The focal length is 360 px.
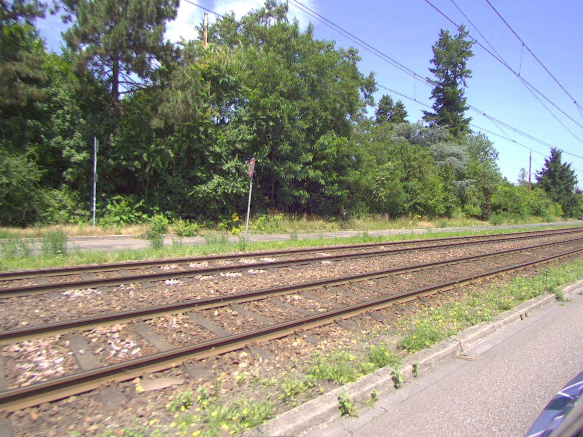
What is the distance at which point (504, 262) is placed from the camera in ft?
36.2

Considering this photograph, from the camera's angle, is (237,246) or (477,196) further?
(477,196)

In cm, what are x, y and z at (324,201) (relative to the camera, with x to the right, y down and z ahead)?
(213, -107, 2353)

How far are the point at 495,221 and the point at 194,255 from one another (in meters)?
42.6

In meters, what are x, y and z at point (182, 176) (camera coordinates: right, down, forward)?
(-5.46, -2.00, 17.86)

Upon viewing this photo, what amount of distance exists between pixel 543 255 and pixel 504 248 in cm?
162

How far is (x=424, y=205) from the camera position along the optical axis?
3272 centimetres

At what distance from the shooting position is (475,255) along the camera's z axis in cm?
1165

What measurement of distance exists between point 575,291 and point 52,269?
10.3 meters

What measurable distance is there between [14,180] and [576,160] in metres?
99.2

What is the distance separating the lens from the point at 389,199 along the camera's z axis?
29030 mm

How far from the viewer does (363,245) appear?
1357 cm

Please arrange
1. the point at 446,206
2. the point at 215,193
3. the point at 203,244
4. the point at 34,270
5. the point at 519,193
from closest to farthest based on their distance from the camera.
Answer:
the point at 34,270, the point at 203,244, the point at 215,193, the point at 446,206, the point at 519,193

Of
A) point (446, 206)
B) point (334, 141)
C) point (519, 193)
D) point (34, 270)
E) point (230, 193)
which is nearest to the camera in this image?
point (34, 270)

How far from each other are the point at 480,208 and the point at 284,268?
39.1 metres

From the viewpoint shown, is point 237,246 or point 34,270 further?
point 237,246

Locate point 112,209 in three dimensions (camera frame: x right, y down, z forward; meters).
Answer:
(-7.84, -0.38, 15.55)

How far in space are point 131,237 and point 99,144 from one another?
4.16 m

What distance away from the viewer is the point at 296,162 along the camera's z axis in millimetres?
20779

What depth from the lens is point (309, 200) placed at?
2306 cm

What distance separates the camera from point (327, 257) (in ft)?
32.7

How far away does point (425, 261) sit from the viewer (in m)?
10.7

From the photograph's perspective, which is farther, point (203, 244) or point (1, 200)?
point (1, 200)
